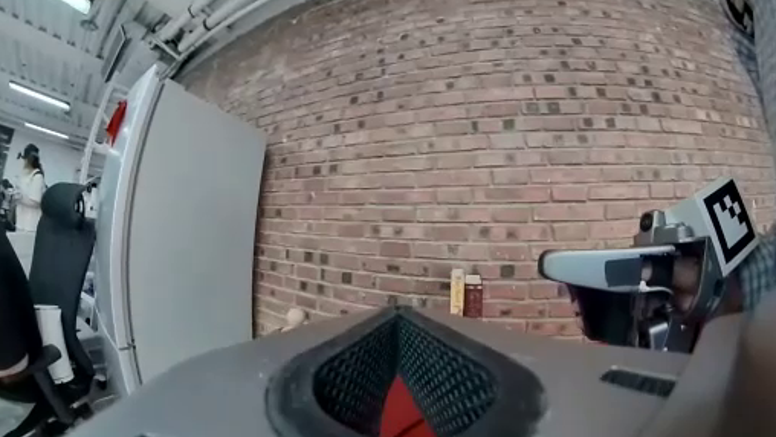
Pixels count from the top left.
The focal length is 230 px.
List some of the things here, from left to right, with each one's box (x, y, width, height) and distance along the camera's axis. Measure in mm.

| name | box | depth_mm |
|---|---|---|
| yellow bottle | [451, 269, 15, 47] | 524 |
| dark red bottle | [464, 275, 19, 43] | 523 |

